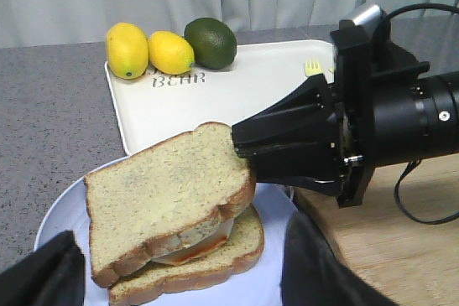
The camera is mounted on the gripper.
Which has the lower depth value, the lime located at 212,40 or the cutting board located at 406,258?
The cutting board

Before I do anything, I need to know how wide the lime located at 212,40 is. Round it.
6 cm

